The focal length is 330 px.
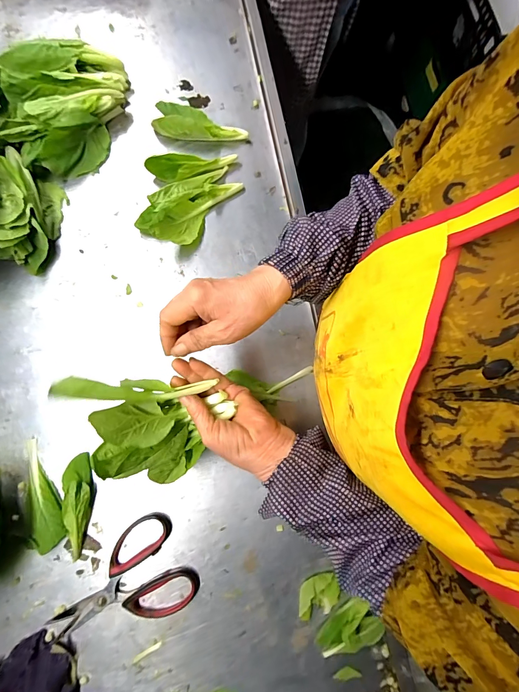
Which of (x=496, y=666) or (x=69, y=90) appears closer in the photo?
(x=496, y=666)

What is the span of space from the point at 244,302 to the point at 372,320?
0.121 meters

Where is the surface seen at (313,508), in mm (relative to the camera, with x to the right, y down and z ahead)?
(50, 151, 308)

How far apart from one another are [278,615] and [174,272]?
1.609 feet

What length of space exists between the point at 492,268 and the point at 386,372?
8.3 centimetres

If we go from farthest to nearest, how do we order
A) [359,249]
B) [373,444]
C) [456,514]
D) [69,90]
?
[69,90] → [359,249] → [373,444] → [456,514]

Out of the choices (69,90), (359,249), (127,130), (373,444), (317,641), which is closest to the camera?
(373,444)

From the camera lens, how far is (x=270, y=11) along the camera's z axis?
67.9cm

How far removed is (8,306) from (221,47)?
57.9 cm

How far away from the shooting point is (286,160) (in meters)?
0.530

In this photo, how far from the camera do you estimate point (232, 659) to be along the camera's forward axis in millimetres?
410

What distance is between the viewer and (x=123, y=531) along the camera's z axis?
0.437 m

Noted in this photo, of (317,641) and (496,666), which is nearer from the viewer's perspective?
(496,666)

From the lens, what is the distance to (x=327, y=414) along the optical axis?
13.18 inches

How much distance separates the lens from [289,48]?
723 millimetres

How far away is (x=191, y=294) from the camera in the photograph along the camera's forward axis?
308mm

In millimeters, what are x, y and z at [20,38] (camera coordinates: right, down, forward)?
(-420, -540, 580)

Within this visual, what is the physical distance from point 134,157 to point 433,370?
1.926 ft

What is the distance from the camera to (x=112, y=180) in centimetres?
54.3

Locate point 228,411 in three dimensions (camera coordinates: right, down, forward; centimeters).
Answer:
(-3.5, 7.3, 36.8)

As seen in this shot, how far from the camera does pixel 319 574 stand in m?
0.430

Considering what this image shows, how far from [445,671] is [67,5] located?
3.471ft

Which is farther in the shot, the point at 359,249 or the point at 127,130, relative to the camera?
the point at 127,130
